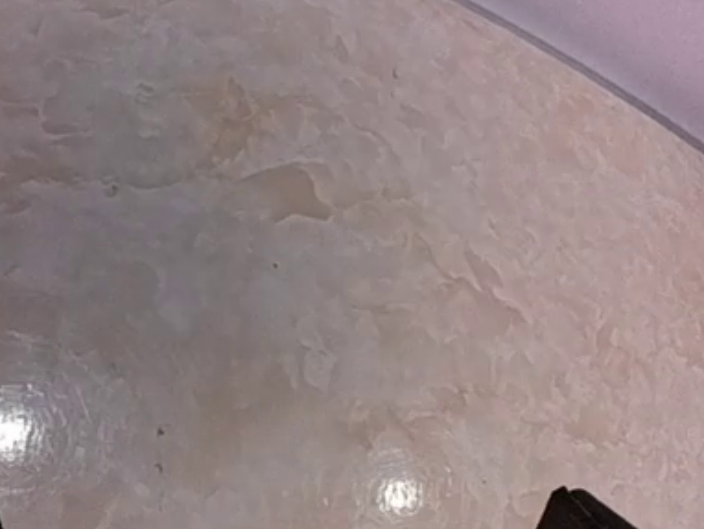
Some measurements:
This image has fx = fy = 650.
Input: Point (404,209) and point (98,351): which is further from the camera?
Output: Point (404,209)
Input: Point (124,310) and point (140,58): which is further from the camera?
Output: Point (140,58)
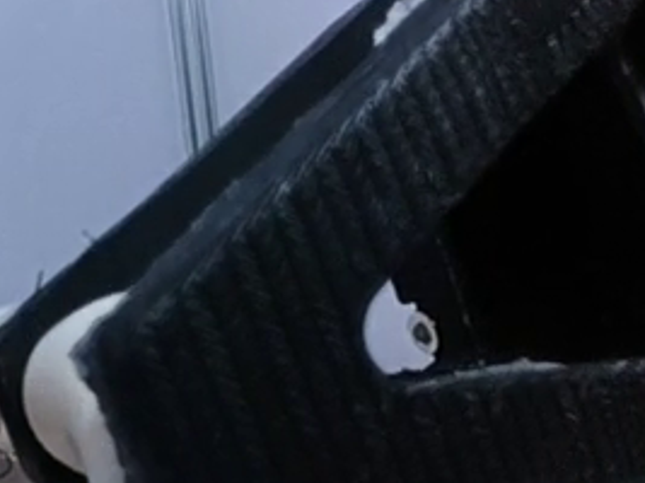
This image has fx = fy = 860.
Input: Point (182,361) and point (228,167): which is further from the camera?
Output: Point (228,167)
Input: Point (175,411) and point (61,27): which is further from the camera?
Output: Point (61,27)
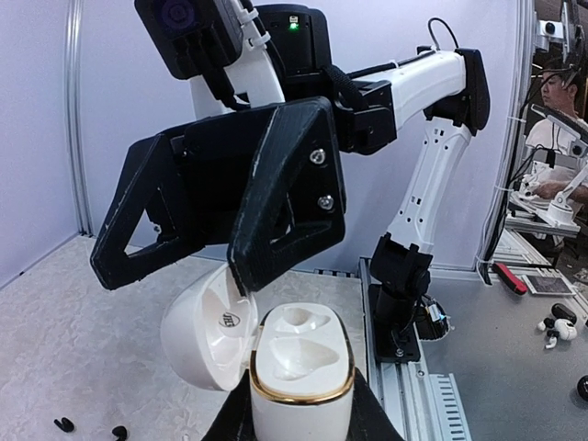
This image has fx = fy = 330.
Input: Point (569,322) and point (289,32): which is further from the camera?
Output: Point (569,322)
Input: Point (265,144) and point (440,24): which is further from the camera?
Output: Point (440,24)
